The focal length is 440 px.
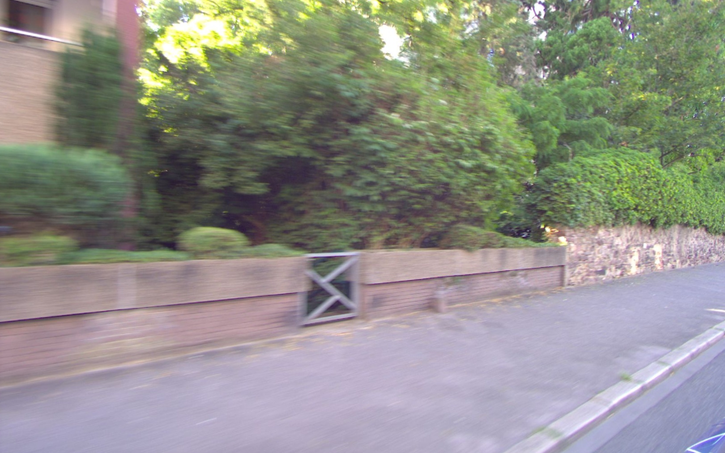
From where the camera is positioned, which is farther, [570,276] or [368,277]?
[570,276]

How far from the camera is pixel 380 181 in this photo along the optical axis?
616 centimetres

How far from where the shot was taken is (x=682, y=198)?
1491 cm

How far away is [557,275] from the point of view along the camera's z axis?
32.2 feet

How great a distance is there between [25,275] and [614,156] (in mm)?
12079

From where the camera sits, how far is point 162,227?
6398mm

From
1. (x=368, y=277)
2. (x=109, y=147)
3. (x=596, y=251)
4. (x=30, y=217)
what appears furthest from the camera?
(x=596, y=251)

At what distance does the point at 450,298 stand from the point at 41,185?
18.7 ft

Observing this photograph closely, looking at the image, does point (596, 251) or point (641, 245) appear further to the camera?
point (641, 245)

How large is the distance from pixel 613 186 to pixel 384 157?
303 inches

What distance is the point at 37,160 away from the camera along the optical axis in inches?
141

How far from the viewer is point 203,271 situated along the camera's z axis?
14.4 ft

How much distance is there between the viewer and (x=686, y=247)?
1645cm

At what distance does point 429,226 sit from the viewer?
730 cm

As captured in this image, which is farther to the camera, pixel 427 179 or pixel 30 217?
pixel 427 179

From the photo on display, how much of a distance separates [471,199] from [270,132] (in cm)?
356

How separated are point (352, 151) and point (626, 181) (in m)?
8.74

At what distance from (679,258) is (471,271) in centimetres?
1257

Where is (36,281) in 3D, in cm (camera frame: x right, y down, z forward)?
(-263, 43, 347)

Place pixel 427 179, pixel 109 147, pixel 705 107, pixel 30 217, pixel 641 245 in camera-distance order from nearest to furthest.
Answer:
pixel 30 217
pixel 109 147
pixel 427 179
pixel 641 245
pixel 705 107

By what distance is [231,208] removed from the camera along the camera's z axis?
695 cm

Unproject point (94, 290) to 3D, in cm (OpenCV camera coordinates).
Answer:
(-230, 53, 373)

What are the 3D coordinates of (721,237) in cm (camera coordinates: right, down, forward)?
(1573, 47, 2016)
